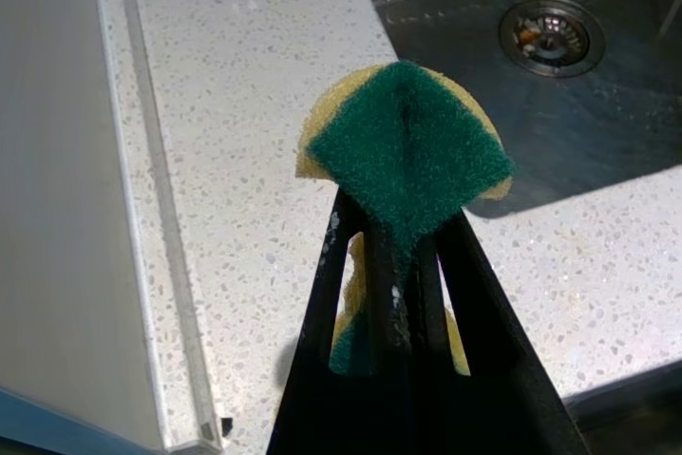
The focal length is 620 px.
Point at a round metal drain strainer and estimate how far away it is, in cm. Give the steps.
Pixel: (552, 38)
Opposite edges: (500, 37), (603, 37)
Apparent span = 603 - 500 = 103 px
Real span ~ 11.9 cm
Distance from the camera = focal length * real span / apparent span = 620 * 11.9 / 103 = 71.6 cm
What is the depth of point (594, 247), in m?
0.331
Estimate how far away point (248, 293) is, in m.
0.318
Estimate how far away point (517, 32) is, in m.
0.707
